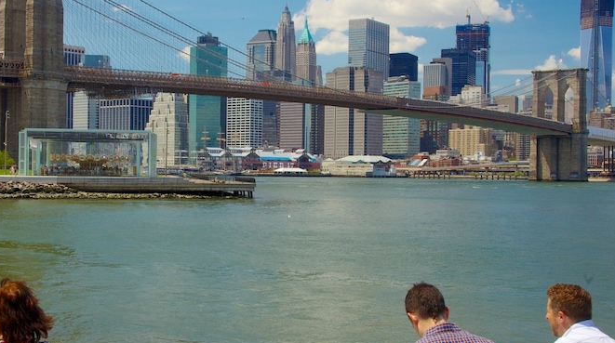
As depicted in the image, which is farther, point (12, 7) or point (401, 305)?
point (12, 7)

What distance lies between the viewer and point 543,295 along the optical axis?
1597 cm

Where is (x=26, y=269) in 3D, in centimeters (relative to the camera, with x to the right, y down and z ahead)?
(-612, 212, 1718)

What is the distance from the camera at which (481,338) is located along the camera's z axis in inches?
139

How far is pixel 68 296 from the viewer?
13.8 m

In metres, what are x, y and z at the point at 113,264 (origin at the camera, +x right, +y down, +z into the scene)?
(-4.51, 2.16, 18.52)

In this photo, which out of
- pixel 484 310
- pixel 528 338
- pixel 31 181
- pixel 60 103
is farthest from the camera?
pixel 60 103

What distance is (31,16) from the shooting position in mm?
55453

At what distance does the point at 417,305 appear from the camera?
366cm

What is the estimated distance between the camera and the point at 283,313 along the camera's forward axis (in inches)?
505

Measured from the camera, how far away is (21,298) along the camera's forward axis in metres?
3.34

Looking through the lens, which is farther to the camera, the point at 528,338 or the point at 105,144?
the point at 105,144

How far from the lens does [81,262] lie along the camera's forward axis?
1866cm

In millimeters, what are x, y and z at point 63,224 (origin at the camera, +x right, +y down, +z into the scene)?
(-8745, 1894, 28465)

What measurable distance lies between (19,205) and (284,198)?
23.1 metres

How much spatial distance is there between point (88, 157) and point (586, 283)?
1401 inches

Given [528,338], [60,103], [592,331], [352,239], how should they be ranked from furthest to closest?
[60,103] > [352,239] > [528,338] > [592,331]

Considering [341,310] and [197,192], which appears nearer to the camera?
[341,310]

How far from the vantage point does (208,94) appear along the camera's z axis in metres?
62.1

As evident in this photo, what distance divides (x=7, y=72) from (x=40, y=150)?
10229 millimetres

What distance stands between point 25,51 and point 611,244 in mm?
43303

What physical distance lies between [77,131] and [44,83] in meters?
10.7

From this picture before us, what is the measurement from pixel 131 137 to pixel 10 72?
511 inches
